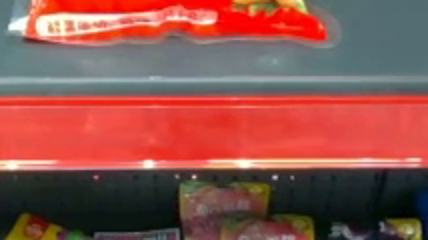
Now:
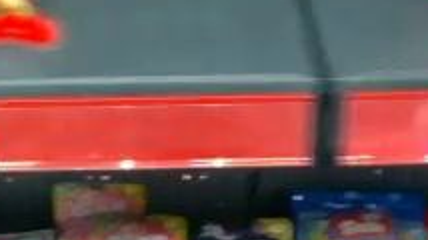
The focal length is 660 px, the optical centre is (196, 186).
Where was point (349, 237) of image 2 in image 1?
out of view
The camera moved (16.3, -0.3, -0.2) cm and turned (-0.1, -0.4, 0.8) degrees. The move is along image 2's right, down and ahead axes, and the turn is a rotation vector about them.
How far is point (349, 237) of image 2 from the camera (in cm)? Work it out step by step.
In image 1: out of view, so can't triangulate
Depth by eye ≈ 75.6 cm
